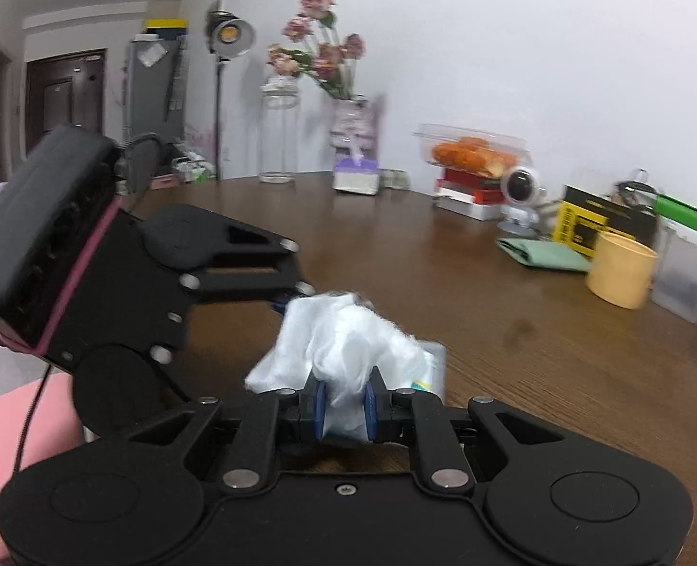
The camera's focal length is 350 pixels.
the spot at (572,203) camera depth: 55 cm.
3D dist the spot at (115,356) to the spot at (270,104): 89 cm.
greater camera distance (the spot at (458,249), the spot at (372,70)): The spot at (372,70).
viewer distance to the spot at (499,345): 28 cm.
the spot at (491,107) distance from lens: 72 cm.
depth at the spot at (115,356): 13 cm.
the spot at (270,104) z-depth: 85 cm.
